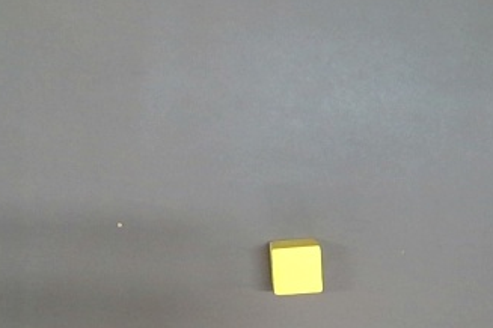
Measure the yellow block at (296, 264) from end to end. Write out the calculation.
Actual size ≈ 5.7 cm
Edge pixels: (296, 239), (296, 295)
Apparent size = 295 - 239 = 56 px
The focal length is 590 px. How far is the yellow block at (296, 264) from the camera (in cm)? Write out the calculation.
Distance from the camera = focal length · actual size / apparent size = 590 · 5.7 / 56 = 60.1 cm
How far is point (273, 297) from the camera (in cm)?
64.9
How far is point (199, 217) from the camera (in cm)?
63.9
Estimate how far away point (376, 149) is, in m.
0.629
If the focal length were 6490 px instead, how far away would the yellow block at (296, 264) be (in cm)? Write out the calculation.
Distance from the camera = focal length · actual size / apparent size = 6490 · 5.7 / 56 = 660.6 cm
